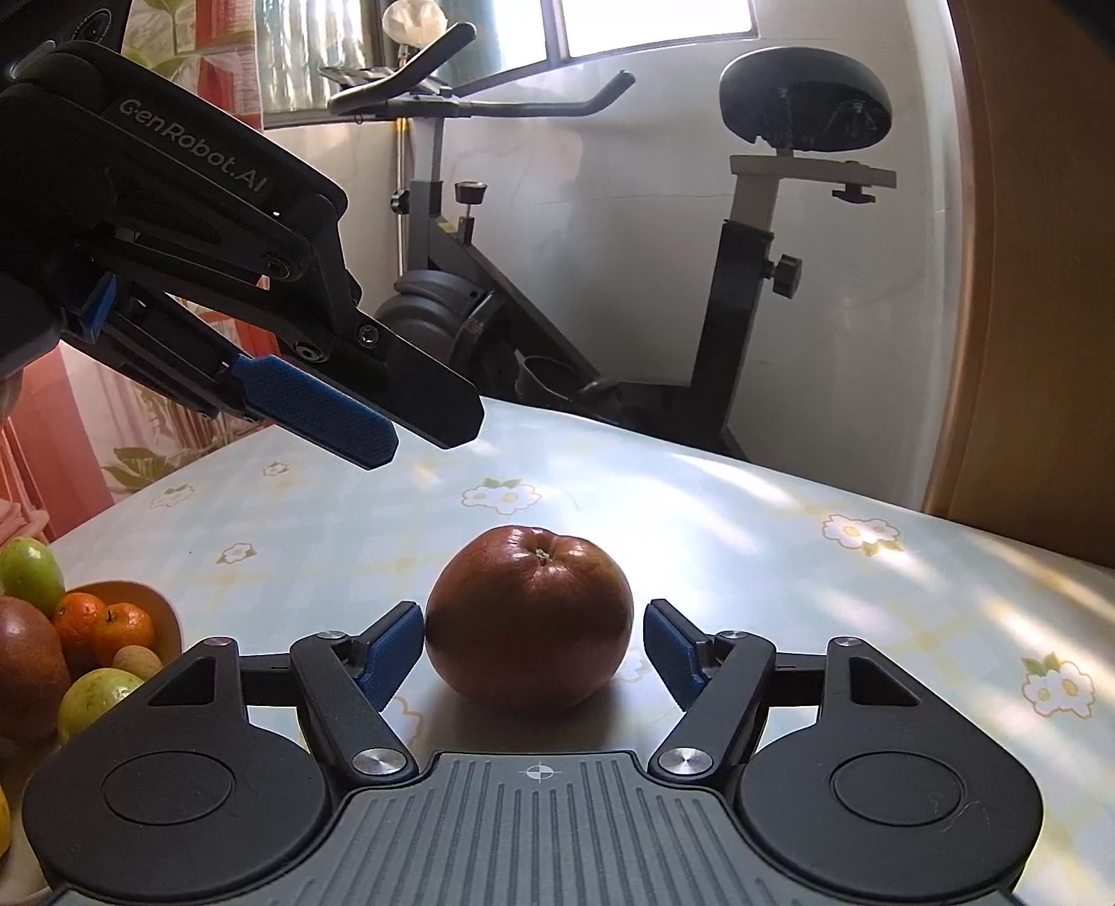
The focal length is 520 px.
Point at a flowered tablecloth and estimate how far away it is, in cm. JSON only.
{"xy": [802, 558], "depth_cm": 22.0}
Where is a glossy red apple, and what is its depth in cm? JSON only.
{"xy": [530, 617], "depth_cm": 14.0}
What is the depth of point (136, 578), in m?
0.253
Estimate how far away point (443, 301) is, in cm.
90.8
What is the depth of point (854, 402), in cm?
79.6
